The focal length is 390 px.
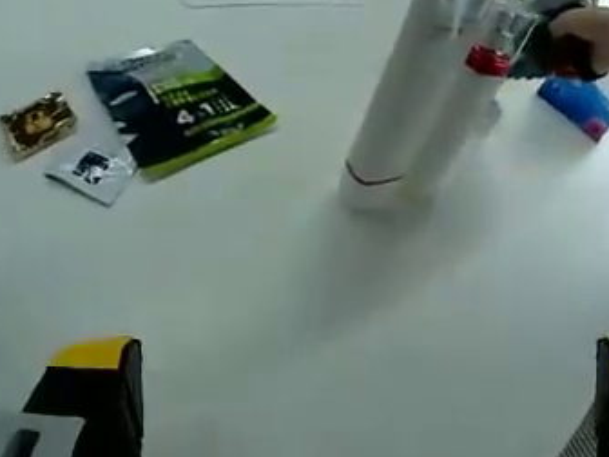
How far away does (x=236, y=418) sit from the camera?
0.173 metres

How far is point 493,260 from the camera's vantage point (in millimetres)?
269

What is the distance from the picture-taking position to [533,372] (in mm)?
214

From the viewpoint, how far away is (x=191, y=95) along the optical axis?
299mm

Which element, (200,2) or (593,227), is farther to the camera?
(200,2)

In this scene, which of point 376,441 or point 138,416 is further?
point 376,441

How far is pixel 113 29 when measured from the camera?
0.342 m

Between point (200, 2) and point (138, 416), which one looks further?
point (200, 2)

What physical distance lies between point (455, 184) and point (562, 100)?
0.344 meters

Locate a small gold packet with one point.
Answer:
(38, 122)

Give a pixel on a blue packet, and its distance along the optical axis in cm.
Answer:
(577,107), 45.8 cm

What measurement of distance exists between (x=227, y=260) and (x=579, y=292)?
0.282 metres

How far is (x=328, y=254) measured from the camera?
0.796 feet

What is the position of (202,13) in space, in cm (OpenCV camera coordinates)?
(-13.4, -25.0, 39.9)

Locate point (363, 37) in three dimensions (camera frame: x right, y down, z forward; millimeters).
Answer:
(72, -250, 454)

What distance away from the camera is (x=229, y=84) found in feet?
1.044

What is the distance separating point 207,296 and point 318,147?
0.500ft

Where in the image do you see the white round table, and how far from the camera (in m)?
(57,300), 0.181 m

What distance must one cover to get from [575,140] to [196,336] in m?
0.543

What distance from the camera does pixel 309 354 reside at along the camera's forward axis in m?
0.201

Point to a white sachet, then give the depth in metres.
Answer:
(93, 171), 0.234 metres
